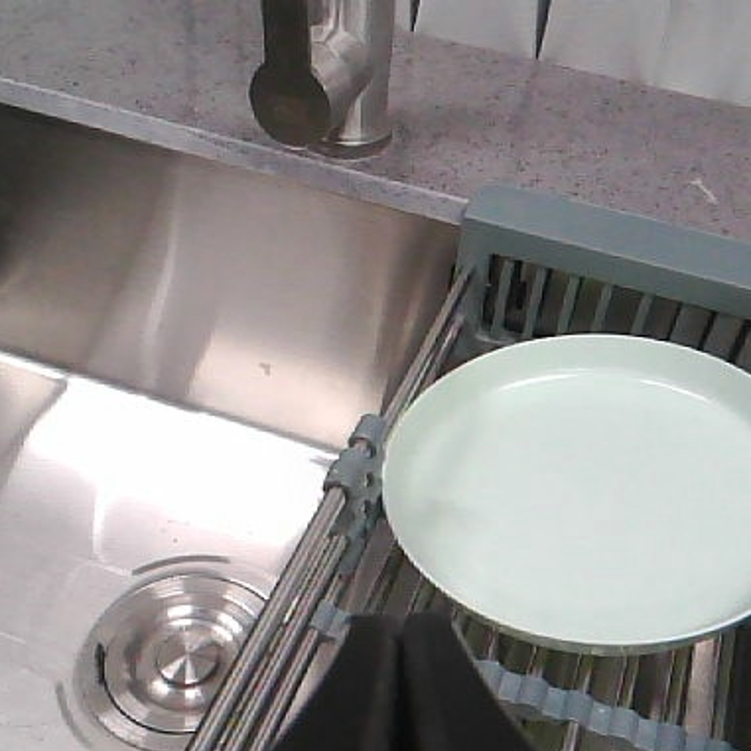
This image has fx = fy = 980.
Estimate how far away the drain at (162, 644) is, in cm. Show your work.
Real size ≈ 10.5 cm
Opposite edges: (113, 735), (204, 569)
Size in the image = √((204 - 113)² + (735 - 569)²) = 189 px
Depth = focal length · real size / size in the image = 980 · 10.5 / 189 = 54.4 cm
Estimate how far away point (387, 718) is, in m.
0.091
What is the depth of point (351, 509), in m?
0.373
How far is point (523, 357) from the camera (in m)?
0.471
